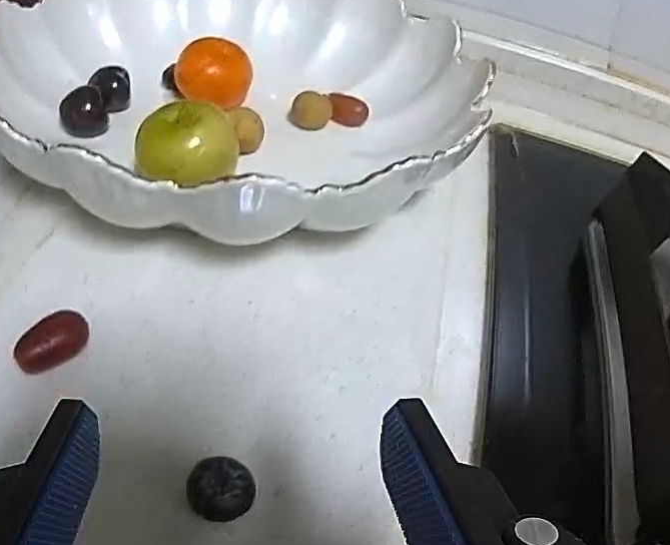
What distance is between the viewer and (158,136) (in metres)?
0.263

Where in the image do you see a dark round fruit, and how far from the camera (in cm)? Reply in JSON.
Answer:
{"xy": [222, 486], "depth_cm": 18.8}

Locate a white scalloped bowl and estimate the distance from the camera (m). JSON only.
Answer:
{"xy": [312, 207], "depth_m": 0.235}

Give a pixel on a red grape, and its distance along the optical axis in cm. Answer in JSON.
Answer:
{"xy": [51, 342], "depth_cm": 21.5}

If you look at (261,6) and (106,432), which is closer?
(106,432)

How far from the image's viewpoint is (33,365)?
0.212 m

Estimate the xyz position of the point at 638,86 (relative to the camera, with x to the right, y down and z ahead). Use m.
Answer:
(0.238, -0.137, 0.420)

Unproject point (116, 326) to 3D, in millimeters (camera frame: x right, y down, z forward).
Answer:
(-89, 23, 242)

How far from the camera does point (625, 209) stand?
0.944 ft

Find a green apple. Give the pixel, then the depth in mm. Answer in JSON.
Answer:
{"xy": [184, 144], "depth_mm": 262}

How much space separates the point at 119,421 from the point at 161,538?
49 millimetres

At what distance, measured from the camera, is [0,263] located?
0.830ft

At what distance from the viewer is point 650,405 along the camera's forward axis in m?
0.206

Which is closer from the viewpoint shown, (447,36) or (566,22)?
(447,36)

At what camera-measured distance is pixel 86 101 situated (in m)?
0.305

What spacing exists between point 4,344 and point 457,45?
29.5 centimetres

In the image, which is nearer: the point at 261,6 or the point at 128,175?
the point at 128,175

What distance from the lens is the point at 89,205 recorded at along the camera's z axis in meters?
0.238

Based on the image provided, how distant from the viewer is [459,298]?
0.288 meters

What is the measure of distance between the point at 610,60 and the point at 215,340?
36.2cm

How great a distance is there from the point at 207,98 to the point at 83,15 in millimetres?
113
